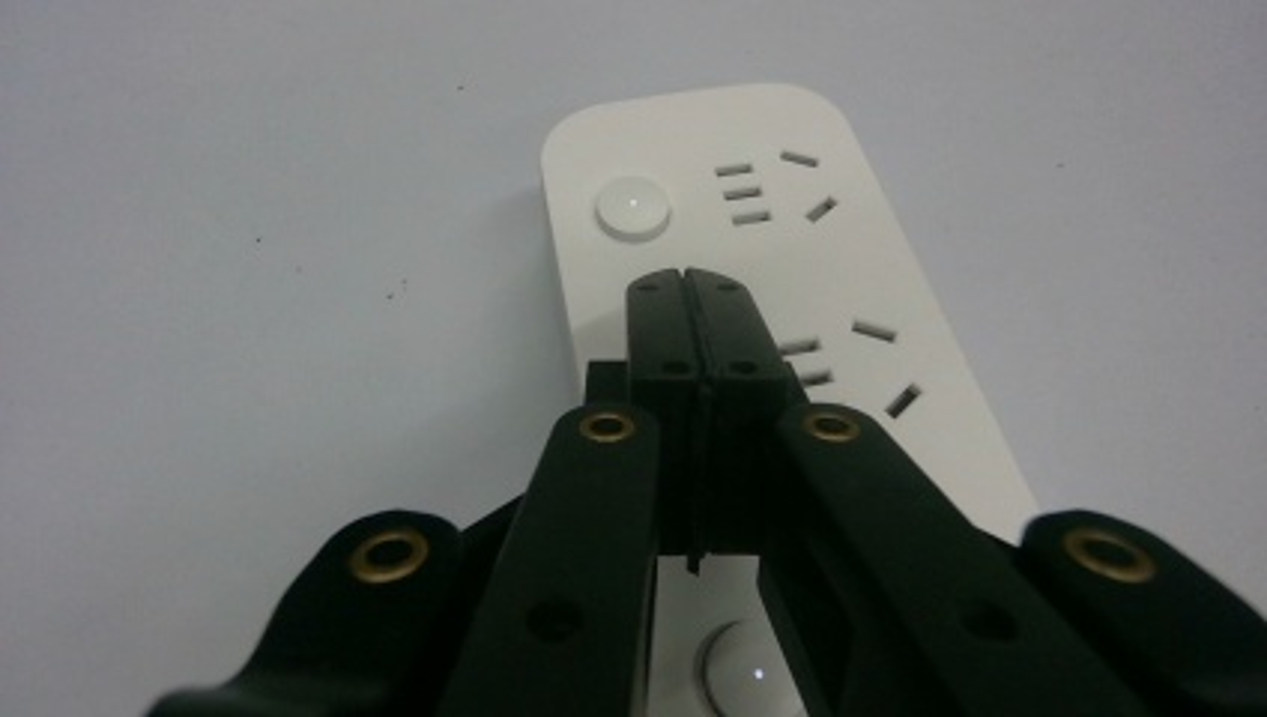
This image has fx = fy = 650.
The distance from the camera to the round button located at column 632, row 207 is 5 in.
